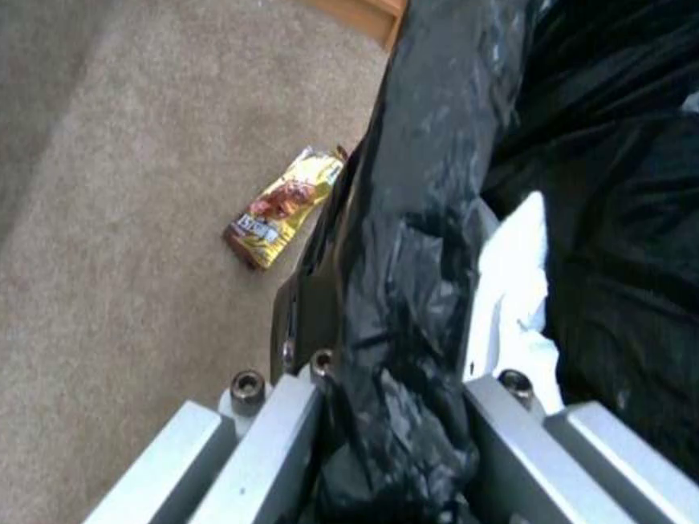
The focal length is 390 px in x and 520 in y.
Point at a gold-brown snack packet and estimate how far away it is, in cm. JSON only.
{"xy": [284, 205], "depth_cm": 55.8}
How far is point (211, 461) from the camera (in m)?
0.078
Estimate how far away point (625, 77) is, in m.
0.176
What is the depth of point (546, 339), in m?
0.215
